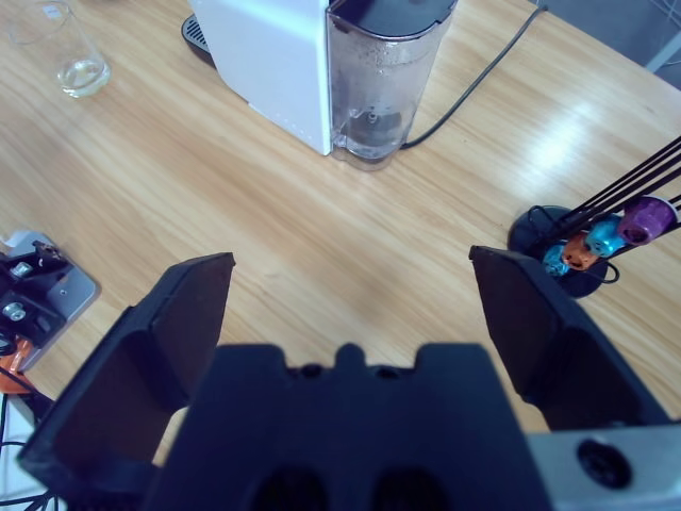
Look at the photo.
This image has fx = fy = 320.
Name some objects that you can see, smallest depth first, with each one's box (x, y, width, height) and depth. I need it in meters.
white coffee machine: [189, 0, 267, 169], 0.268 m
clear glass cup: [9, 0, 102, 98], 0.346 m
black capsule holder: [508, 136, 173, 162], 0.357 m

